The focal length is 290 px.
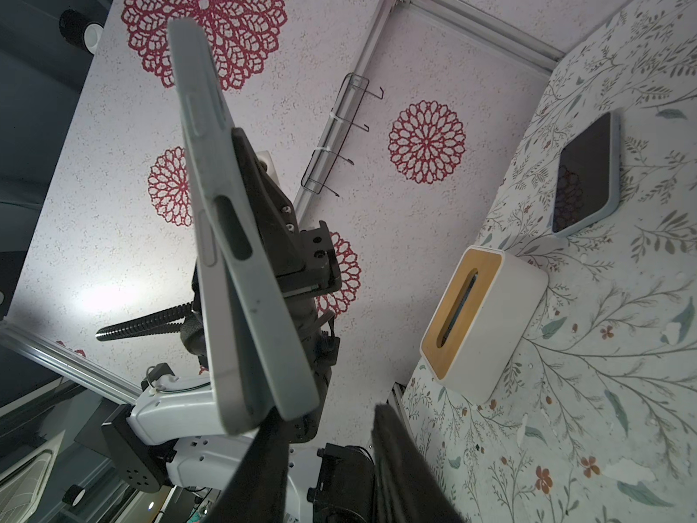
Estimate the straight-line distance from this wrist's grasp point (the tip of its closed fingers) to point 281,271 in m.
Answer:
0.095

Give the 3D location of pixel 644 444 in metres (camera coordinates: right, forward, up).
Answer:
(0.203, 0.215, -0.117)

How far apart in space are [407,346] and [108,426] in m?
0.566

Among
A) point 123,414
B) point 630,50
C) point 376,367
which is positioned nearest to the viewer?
point 123,414

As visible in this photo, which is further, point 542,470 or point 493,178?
point 493,178

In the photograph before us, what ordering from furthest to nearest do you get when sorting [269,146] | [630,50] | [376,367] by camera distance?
[376,367] > [269,146] > [630,50]

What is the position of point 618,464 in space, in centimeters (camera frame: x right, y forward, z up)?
(19.4, 22.5, -13.7)

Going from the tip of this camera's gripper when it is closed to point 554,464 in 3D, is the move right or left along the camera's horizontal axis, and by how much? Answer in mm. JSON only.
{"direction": "right", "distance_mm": 184}

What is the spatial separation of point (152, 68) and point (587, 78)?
2.791 feet

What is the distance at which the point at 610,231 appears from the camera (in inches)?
12.46

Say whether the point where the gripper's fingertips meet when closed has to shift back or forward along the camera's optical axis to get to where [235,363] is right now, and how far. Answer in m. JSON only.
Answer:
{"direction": "back", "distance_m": 0.025}

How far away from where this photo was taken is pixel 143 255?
668 millimetres

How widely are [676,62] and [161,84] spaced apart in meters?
0.857

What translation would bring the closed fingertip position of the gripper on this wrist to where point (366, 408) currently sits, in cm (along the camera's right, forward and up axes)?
(4.5, 62.1, -28.1)

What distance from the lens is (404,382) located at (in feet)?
2.344

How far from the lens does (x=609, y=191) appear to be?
0.325 meters

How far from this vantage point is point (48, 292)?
0.671 m

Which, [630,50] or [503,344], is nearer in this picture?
[503,344]

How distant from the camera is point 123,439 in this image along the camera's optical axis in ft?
1.070

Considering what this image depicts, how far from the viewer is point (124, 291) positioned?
67.4 cm

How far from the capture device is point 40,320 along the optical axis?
676 millimetres

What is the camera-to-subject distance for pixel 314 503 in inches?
13.21

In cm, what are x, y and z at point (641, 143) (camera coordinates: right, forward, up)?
(31.0, 32.6, 11.7)

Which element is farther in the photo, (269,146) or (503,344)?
(269,146)

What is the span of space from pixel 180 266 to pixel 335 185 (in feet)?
1.340

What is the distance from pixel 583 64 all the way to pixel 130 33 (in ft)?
2.998

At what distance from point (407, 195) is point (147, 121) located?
2.040 feet
